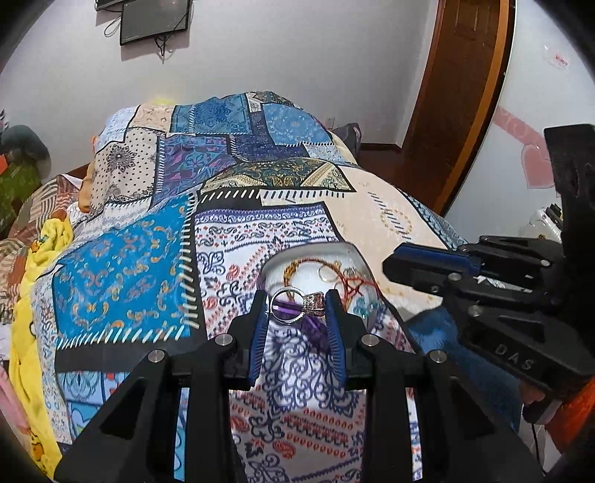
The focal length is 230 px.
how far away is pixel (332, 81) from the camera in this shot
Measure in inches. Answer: 53.5
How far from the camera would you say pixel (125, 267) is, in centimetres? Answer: 19.7
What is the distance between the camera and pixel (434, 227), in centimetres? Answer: 32.8
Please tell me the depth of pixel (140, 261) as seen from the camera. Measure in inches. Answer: 8.2
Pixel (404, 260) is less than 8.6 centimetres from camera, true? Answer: no
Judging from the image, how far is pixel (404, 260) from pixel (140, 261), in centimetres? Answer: 25.1
